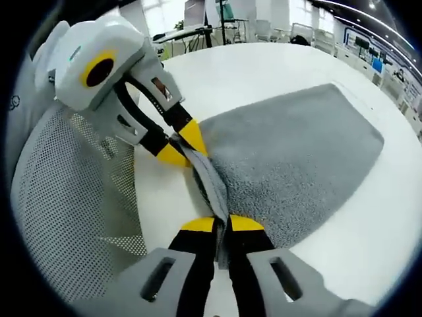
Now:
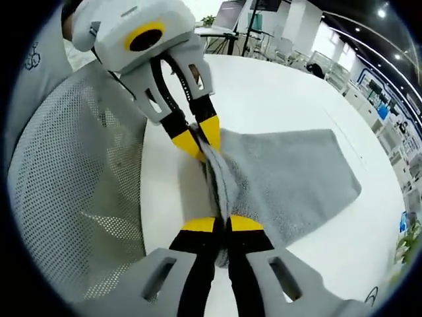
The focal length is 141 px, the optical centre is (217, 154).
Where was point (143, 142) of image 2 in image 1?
[135, 151]
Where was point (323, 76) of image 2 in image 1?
[309, 45]
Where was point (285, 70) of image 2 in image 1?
[269, 47]
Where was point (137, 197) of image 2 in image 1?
[136, 209]
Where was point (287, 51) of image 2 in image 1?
[266, 31]
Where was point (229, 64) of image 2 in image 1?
[211, 56]
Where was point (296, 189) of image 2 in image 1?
[315, 155]
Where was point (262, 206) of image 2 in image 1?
[278, 186]
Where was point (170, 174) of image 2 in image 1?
[165, 175]
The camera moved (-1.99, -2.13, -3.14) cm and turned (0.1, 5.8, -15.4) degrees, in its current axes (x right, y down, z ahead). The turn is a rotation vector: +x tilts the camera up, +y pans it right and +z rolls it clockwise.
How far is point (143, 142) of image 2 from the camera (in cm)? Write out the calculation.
In image 1: (135, 151)
Lens distortion: too large to triangulate
Estimated depth: about 22.0 cm
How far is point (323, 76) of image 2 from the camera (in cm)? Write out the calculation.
In image 1: (309, 45)
Lens distortion: too large to triangulate
Estimated depth: about 166.5 cm
